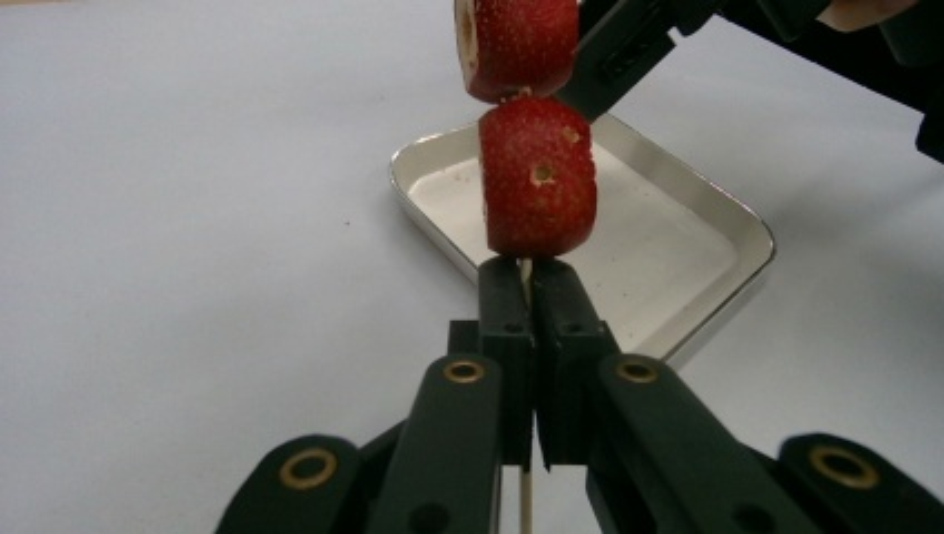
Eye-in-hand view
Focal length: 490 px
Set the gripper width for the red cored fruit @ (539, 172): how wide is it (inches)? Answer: 0.8 inches.
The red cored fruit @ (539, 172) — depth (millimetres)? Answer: 86 millimetres.
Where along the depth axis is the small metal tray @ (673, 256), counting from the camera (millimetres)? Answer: 238 millimetres.
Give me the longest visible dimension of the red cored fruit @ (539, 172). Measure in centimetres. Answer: 2.9 centimetres.
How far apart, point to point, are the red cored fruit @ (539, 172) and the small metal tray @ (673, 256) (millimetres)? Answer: 175 millimetres.
